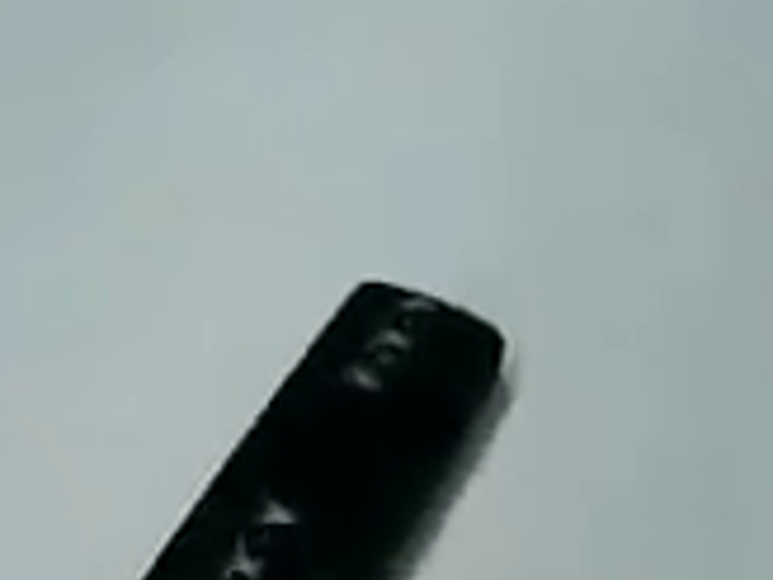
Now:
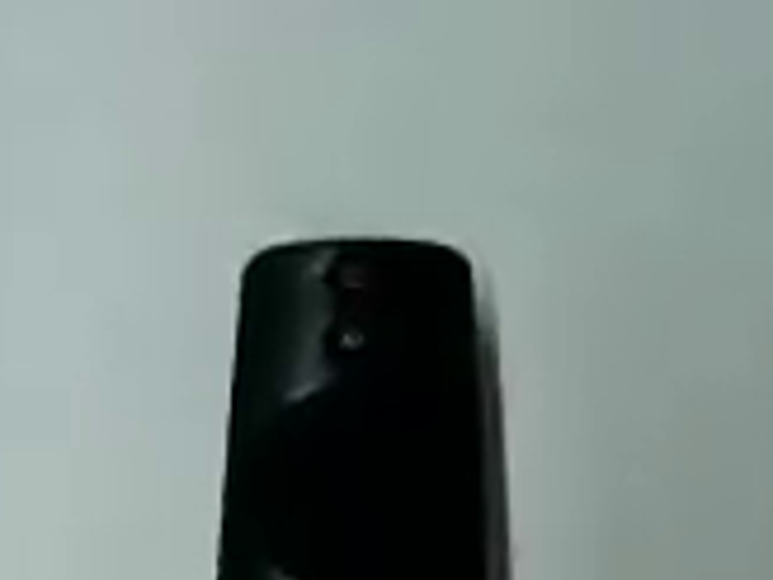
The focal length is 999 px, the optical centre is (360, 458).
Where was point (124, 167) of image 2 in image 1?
[434, 253]
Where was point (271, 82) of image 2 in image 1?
[561, 213]
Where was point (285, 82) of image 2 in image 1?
[572, 216]
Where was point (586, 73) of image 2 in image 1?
out of view
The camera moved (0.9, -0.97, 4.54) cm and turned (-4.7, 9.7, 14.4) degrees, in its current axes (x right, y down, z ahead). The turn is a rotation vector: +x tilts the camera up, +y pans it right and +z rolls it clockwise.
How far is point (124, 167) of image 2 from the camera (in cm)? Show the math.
In image 1: (434, 253)
Lens distortion: too large to triangulate
Depth ≈ 18.1 cm
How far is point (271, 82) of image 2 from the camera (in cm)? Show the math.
In image 1: (561, 213)
Lens distortion: too large to triangulate
Depth ≈ 19.0 cm
